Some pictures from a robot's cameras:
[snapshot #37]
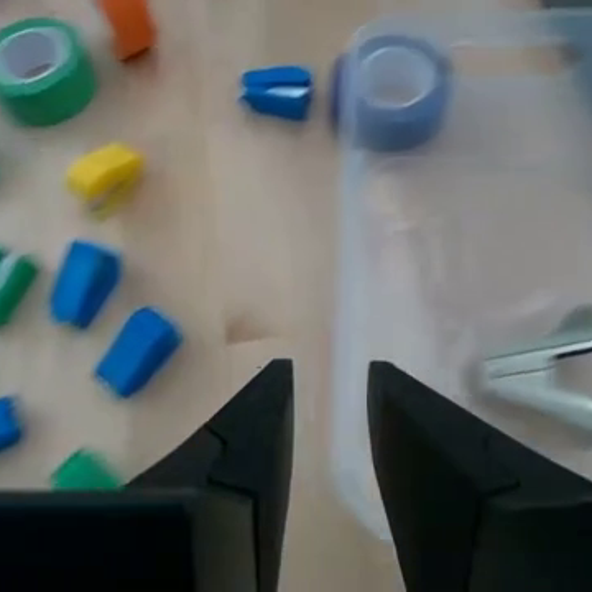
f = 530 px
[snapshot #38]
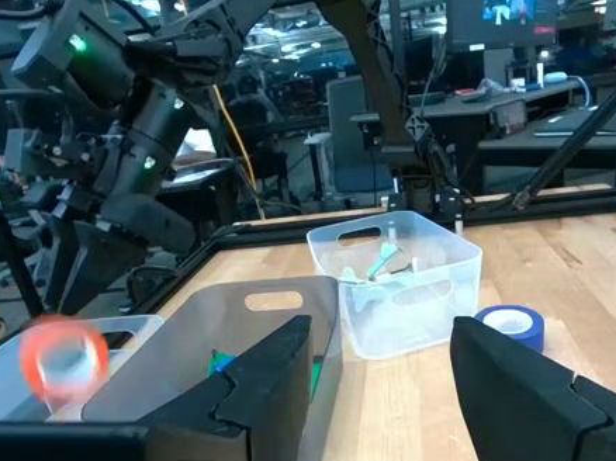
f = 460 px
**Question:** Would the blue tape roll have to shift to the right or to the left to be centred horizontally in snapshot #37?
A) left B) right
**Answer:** A

